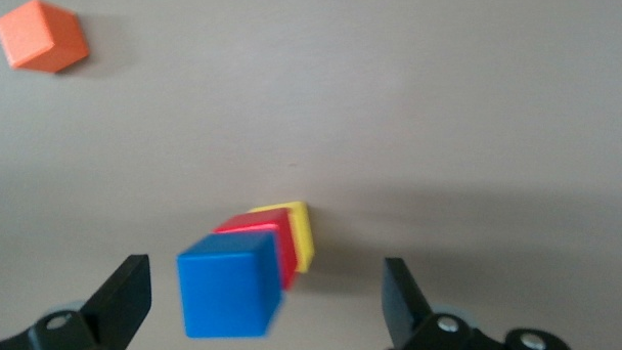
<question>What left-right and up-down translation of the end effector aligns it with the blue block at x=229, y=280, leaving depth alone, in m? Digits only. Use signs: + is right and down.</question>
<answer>-0.027, +0.035</answer>
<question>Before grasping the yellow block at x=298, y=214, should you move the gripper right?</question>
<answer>Yes</answer>
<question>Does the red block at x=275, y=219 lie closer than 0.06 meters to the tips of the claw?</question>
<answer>No</answer>
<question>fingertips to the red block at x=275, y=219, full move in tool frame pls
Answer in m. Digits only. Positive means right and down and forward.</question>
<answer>-0.003, +0.022, +0.115</answer>
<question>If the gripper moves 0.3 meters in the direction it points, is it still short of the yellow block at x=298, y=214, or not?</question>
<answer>No</answer>
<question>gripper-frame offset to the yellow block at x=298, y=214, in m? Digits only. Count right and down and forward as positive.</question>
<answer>+0.013, +0.042, +0.183</answer>
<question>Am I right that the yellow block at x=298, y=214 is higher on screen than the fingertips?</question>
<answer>Yes</answer>
